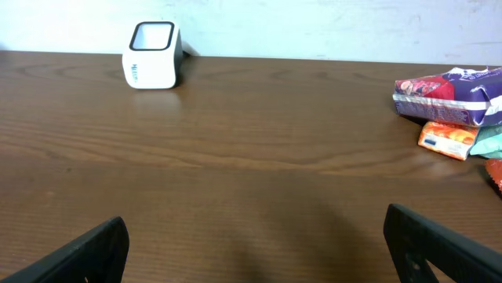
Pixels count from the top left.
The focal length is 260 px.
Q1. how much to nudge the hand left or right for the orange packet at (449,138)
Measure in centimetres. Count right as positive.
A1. +24.7

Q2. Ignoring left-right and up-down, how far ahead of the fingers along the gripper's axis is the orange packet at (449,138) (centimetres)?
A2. 21.5

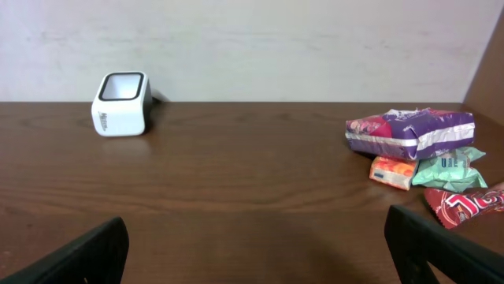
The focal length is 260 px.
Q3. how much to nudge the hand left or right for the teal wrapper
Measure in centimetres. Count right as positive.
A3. +26.4

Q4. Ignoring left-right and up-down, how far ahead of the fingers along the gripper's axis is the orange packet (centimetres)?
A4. 23.6

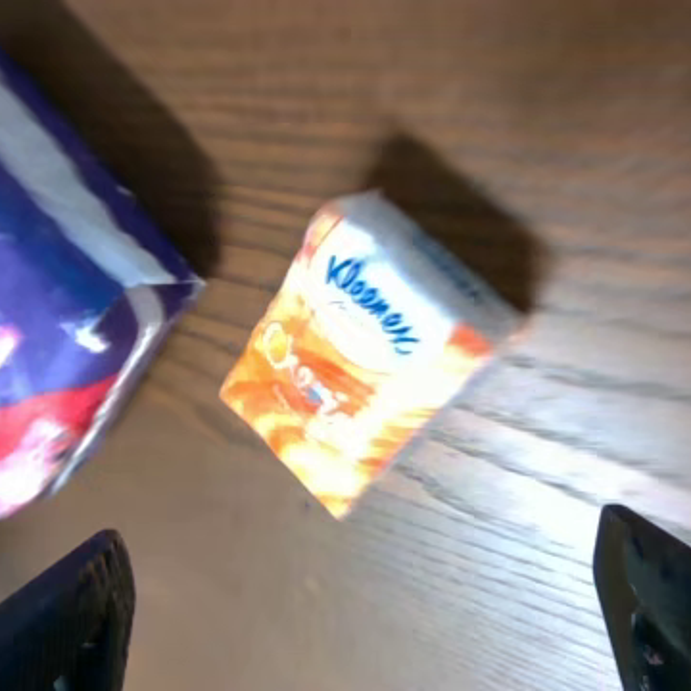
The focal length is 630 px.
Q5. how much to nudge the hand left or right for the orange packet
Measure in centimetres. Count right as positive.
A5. +0.8

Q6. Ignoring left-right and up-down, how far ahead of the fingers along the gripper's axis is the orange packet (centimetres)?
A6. 6.0

